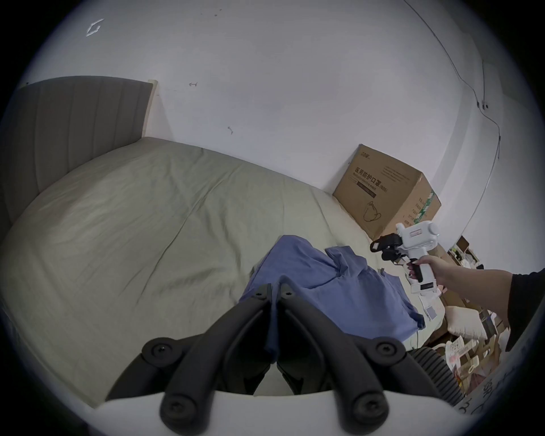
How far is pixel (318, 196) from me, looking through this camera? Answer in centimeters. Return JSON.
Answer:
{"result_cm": 100.5}
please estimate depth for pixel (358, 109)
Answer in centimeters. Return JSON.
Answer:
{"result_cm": 90.8}
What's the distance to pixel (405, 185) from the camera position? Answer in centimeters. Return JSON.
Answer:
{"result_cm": 68.6}
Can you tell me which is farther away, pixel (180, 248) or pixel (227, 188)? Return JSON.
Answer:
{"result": "pixel (227, 188)"}
